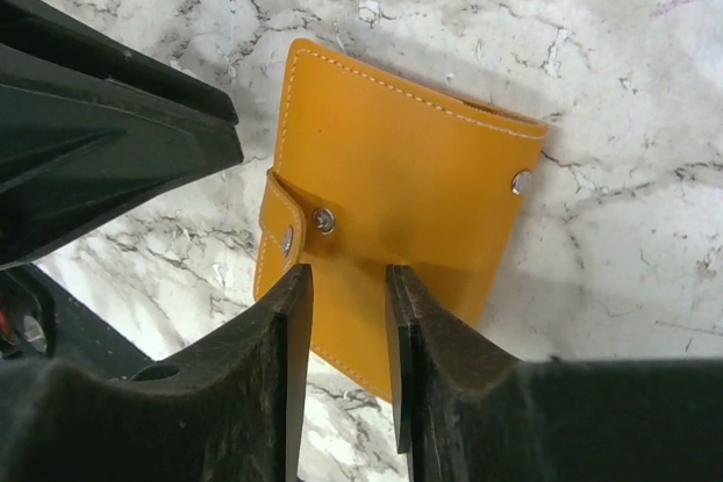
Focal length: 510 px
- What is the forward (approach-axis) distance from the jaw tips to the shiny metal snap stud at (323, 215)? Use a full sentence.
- Depth-wise, along the approach, the shiny metal snap stud at (323, 215) lies in front of the fingers by 2.1 cm.
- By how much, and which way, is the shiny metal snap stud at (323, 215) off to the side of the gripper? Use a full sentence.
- The arm's lateral step to align the jaws with the shiny metal snap stud at (323, 215) is 0.9 cm left.
